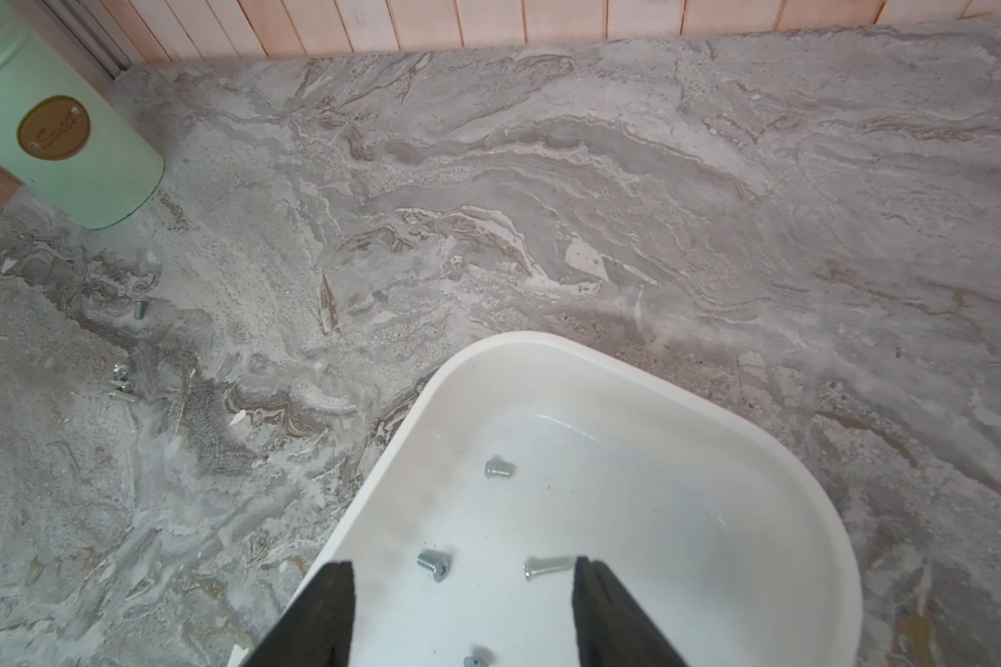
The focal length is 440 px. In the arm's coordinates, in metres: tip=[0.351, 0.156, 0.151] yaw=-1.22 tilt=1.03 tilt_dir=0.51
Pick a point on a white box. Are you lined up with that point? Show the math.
White box: at (545, 341)
Where the gripper would land if it went straight down: (543, 604)
Error right in the image ≈ 0.016 m
Error up in the image ≈ 0.095 m
Image right, in the arm's axes = (cos(yaw), sin(yaw)) = (cos(-1.22), sin(-1.22)) = (0.344, -0.939)
Image up, in the arm's axes = (-sin(yaw), cos(yaw)) = (0.939, 0.344)
Move = error right · image right + error up · image up = 0.016 · (0.344, -0.939) + 0.095 · (0.939, 0.344) = (0.095, 0.018) m
New position = tip + move = (0.351, 0.156) + (0.095, 0.018) = (0.446, 0.174) m
Length of the move = √(0.095² + 0.018²) = 0.097 m
Lined up (within 0.02 m)? 0.097 ≥ 0.02, so no
